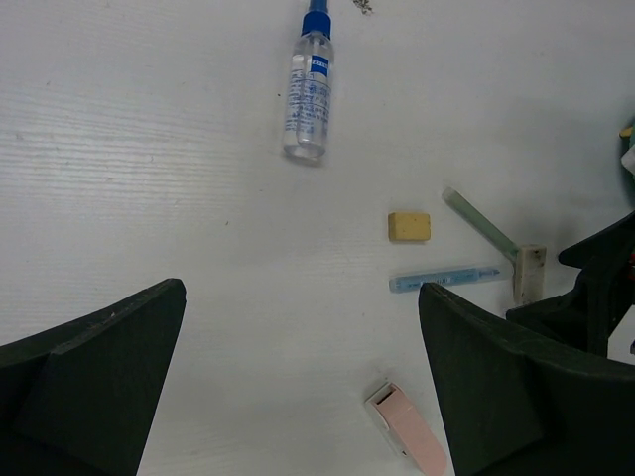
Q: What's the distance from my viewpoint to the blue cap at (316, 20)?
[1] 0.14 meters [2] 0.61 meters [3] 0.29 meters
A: 3
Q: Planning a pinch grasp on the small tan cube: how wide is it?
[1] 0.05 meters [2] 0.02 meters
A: 2
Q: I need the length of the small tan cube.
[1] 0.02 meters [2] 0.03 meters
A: 2
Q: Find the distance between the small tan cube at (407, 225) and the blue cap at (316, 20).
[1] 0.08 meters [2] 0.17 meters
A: 2
